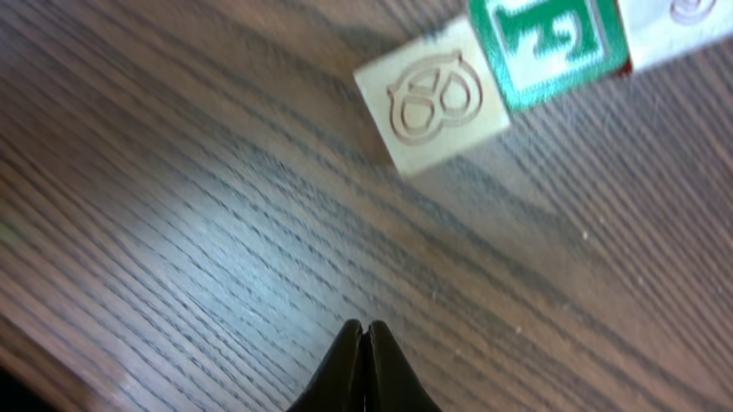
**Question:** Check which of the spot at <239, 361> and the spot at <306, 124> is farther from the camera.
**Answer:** the spot at <239, 361>

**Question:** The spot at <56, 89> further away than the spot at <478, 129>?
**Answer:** yes

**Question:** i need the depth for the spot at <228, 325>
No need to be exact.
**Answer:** ~14 cm

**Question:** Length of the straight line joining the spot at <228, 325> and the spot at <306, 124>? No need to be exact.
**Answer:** ~8 cm

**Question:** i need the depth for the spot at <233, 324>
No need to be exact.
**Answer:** ~14 cm

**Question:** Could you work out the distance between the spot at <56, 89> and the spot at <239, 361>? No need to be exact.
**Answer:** ~12 cm

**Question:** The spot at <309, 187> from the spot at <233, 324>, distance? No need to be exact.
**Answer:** ~6 cm

